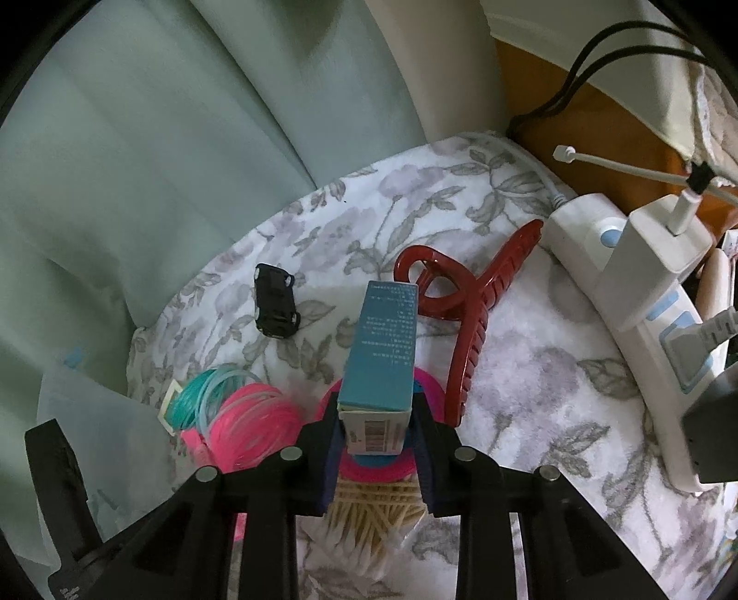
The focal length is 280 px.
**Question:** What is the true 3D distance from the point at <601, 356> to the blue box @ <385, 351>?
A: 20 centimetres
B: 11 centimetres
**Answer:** B: 11 centimetres

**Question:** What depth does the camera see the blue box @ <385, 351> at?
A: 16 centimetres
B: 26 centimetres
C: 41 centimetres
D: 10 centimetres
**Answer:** D: 10 centimetres

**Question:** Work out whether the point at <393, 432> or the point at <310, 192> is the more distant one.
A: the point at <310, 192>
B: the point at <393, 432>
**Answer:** A: the point at <310, 192>

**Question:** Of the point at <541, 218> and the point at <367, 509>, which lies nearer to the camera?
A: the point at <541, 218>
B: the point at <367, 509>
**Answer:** B: the point at <367, 509>

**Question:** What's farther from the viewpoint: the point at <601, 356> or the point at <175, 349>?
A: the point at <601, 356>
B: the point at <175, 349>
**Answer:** B: the point at <175, 349>

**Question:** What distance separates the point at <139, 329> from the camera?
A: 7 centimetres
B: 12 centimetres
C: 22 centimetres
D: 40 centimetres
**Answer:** D: 40 centimetres

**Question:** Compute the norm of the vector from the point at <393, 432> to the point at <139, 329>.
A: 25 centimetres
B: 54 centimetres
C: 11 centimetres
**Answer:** B: 54 centimetres

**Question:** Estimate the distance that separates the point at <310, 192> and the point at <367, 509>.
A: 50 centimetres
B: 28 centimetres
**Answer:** B: 28 centimetres

